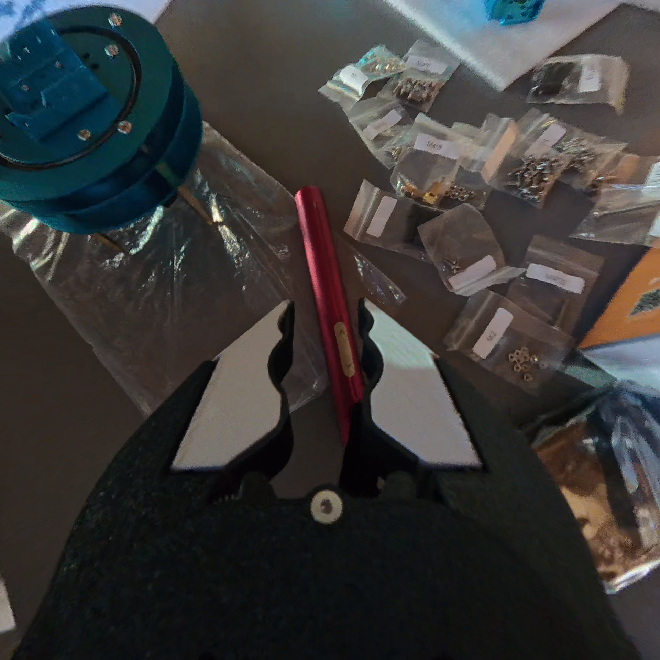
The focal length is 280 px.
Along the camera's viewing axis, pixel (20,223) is 0.22 m out.
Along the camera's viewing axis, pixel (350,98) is 0.21 m out.
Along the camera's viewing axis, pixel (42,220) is 0.15 m out.
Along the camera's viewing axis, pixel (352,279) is 0.18 m out.
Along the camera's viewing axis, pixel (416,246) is 0.18 m out.
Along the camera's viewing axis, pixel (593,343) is 0.14 m out.
